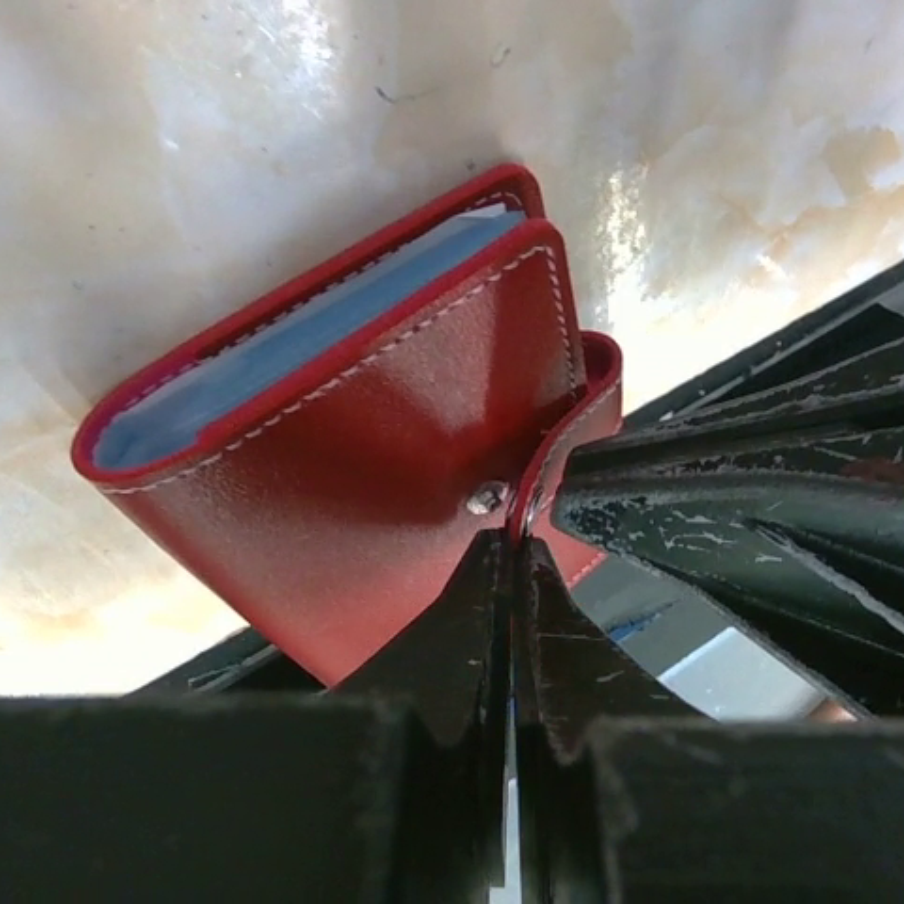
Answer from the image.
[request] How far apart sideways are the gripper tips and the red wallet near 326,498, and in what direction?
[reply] Roughly 2.7 cm left for the red wallet near 326,498.
